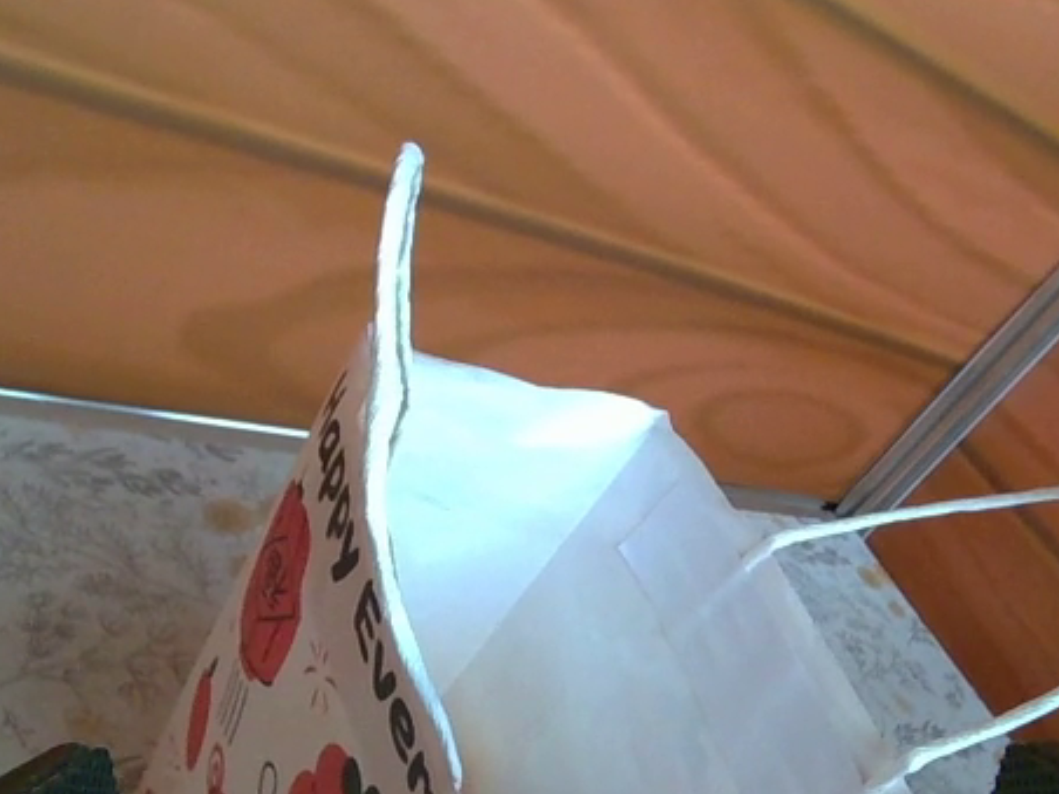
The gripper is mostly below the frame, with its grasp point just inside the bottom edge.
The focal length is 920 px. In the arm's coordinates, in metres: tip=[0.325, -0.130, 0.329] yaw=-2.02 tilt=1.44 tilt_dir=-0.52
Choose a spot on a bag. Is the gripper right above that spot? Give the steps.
Bag: at (518, 757)
Going straight down, the gripper lands: below the image
Error right in the image ≈ 0.088 m
Error up in the image ≈ 0.166 m
Image right, in the arm's axes = (cos(yaw), sin(yaw)) = (cos(-2.02), sin(-2.02)) = (-0.434, -0.901)
Image up, in the arm's axes = (-sin(yaw), cos(yaw)) = (0.901, -0.434)
Move = error right · image right + error up · image up = 0.088 · (-0.434, -0.901) + 0.166 · (0.901, -0.434) = (0.111, -0.151) m
Target = tip + move = (0.325, -0.130) + (0.111, -0.151) = (0.436, -0.281) m
Length of the move = √(0.111² + (-0.151)²) = 0.187 m
Lined up (within 0.02 m)? 0.187 ≥ 0.02, so no
